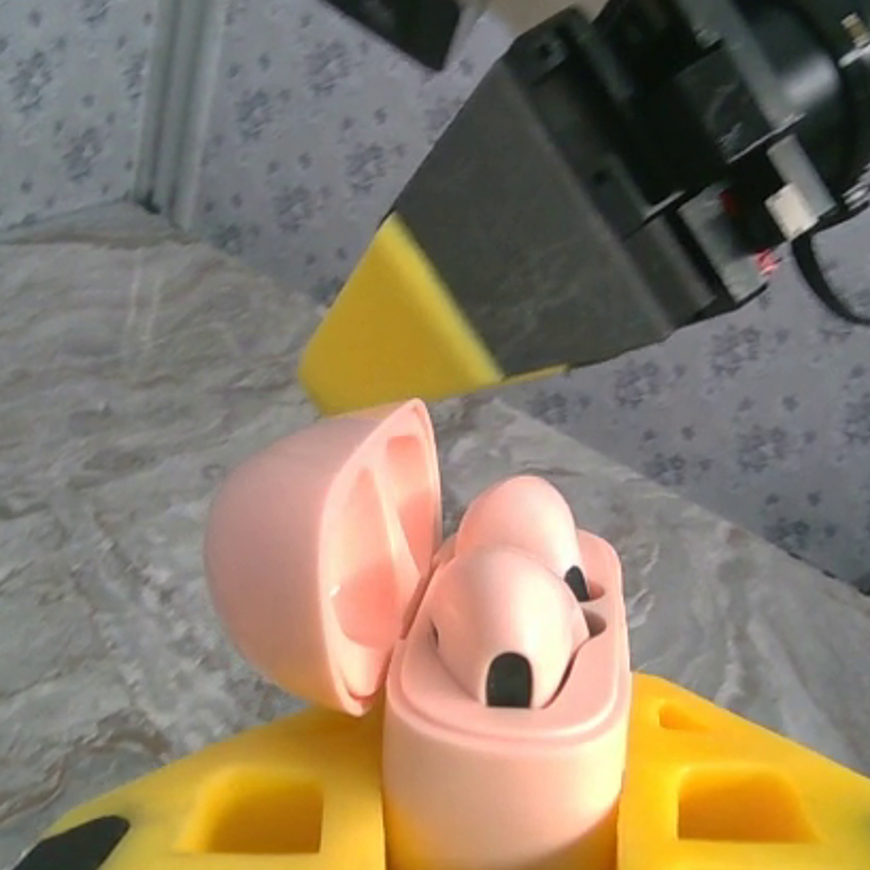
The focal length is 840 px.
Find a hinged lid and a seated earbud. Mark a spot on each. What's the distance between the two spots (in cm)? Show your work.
Hinged lid: pixel (328, 524), depth: about 6.4 cm
Seated earbud: pixel (511, 630), depth: about 6.5 cm
Offset in the image plane: about 1.6 cm
Depth offset = 6.5 - 6.4 = 0.1 cm
Total distance = sqrt(offset in the image plane^2 + depth offset^2) = sqrt(1.6^2 + 0.1^2) = 1.6 cm
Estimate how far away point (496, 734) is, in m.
0.061
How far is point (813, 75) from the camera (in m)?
0.174
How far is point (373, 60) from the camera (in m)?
0.683
